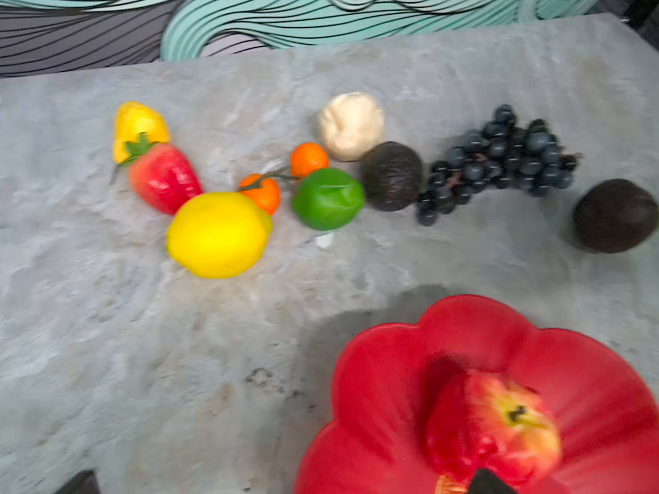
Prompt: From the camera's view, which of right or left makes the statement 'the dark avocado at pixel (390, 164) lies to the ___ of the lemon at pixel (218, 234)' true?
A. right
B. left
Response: A. right

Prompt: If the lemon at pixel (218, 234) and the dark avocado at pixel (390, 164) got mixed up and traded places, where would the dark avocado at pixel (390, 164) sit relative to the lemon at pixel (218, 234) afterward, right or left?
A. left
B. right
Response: A. left

